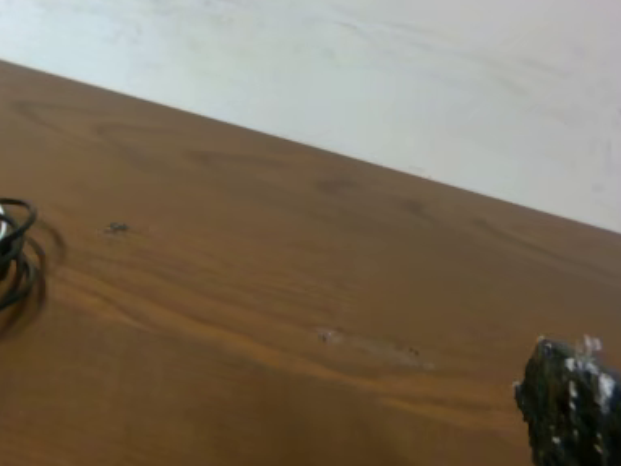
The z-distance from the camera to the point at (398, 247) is 0.477 metres.
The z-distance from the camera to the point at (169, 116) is 0.584 metres.
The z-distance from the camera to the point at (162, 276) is 0.361 metres.
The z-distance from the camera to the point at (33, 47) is 0.583 metres.
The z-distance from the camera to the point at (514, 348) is 0.404 metres.
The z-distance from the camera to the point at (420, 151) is 0.612 metres.
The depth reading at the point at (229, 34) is 0.561 metres.
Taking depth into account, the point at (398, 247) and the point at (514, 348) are 0.124 metres apart.
